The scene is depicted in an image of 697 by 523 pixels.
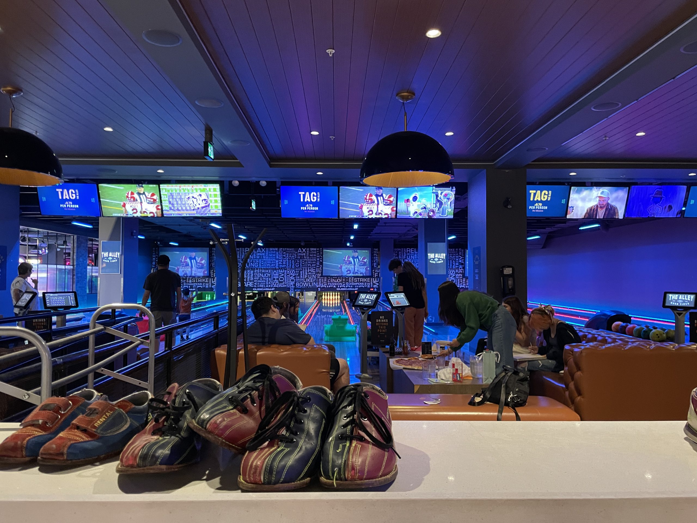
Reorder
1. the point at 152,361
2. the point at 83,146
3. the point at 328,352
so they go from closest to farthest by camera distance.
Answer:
the point at 152,361
the point at 328,352
the point at 83,146

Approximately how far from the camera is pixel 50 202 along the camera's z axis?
7.15 metres

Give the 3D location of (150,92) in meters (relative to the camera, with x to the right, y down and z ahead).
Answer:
(-1.86, -1.59, 4.34)

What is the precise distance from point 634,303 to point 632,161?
7.61 metres

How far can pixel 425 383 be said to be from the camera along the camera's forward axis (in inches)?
135

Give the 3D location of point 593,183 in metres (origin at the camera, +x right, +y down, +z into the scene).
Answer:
(4.23, -1.34, 7.95)

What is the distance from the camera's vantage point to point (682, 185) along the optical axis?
24.4 ft

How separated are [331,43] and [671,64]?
2.62 meters

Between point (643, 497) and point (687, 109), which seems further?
point (687, 109)

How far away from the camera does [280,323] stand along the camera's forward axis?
12.3 feet

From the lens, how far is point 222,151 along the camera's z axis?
6.44 metres

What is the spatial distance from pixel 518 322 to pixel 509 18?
3269mm

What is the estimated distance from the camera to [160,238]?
2180 cm

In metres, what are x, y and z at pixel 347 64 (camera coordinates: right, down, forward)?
(-0.01, -1.63, 3.83)

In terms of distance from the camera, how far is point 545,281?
64.6 feet

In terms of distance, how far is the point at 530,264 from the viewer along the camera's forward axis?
21344 millimetres

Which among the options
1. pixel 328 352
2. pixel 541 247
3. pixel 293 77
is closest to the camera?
pixel 328 352

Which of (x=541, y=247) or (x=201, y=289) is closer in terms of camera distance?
(x=541, y=247)

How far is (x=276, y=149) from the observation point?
20.7 ft

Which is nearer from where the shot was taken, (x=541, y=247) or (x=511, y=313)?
(x=511, y=313)

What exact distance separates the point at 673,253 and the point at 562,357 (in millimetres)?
9329

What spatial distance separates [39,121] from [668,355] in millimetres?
6495

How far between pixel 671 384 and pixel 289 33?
385 cm
